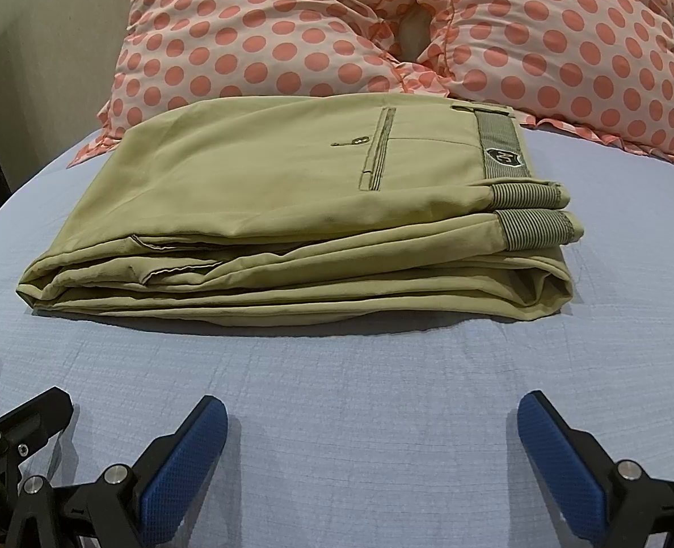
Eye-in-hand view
How far into the scene is the pale lavender sheet at column 658, row 299, counting from the camera? Answer in cm. Tell me briefly.
Approximately 13.3 centimeters.
How far off is the spot at pixel column 92, row 271 from the pale lavender sheet at column 658, row 299? Answer in cm. Tell me briefly.
I get 30.1 centimeters.
Please compute the straight-line distance between the spot at pixel column 454, row 325 and the spot at pixel column 513, row 370. Answer in cm. Tell me briefly.
Around 3.1 centimeters, point to point.
Let me know the depth of the spot at pixel column 628, row 435. Answer in cm. Tell me briefly.
About 8.7 centimeters.
Say how much deeper the spot at pixel column 92, row 271 sits than the spot at pixel column 513, row 370. Answer in cm. Tell me briefly.
Around 2.8 centimeters, I think.
What's the extra depth of the spot at pixel column 524, row 77 beyond the spot at pixel column 458, row 114? Answer in cm. Tell me briefly.
Depth difference is 6.6 centimeters.
